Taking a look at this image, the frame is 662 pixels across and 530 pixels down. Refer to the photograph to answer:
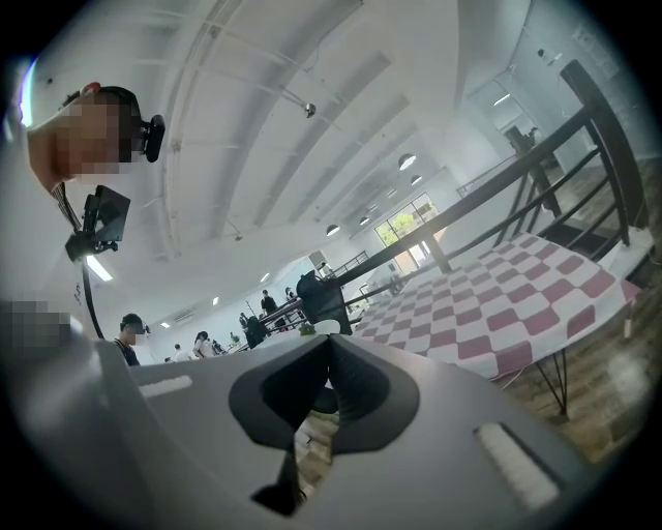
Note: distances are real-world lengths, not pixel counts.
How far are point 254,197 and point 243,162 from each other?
150.8 centimetres

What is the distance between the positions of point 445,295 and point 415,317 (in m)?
0.174

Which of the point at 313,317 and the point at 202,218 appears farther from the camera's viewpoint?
the point at 202,218

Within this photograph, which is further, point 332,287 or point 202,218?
point 202,218

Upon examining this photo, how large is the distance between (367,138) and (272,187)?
3.205 metres

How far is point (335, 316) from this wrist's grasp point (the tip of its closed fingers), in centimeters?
115.7

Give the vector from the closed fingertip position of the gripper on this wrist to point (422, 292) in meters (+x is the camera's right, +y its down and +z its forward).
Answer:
(0.528, 0.123, 0.696)

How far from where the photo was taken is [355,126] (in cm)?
335.7

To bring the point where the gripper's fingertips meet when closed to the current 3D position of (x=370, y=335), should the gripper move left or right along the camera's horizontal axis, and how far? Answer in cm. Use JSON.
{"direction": "right", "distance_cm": 21.2}

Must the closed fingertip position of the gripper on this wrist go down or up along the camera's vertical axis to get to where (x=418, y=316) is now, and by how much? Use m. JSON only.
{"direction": "down", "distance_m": 0.195}

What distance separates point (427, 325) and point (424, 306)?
6.05 inches

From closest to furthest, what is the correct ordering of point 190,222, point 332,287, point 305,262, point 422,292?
point 422,292 → point 332,287 → point 190,222 → point 305,262

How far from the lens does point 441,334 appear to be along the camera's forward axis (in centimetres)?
43.5

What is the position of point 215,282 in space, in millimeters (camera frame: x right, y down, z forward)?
(-3523, 637, 4146)

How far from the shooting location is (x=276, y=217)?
5.346 meters

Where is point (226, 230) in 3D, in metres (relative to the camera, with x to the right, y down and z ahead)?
(-3.156, -0.938, 4.164)

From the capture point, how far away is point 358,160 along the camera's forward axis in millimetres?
4622

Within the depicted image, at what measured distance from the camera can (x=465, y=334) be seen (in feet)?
1.168

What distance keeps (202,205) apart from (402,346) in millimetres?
4389

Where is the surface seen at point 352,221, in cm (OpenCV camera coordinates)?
(97.8, -182.5, 689.4)

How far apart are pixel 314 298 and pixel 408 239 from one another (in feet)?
2.869

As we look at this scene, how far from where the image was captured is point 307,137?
10.578 feet

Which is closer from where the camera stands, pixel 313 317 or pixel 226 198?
pixel 313 317

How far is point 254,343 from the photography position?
2.394 meters

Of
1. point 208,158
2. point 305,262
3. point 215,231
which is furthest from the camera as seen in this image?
point 305,262

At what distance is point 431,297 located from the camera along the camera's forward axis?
2.253 ft

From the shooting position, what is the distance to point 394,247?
1011 mm
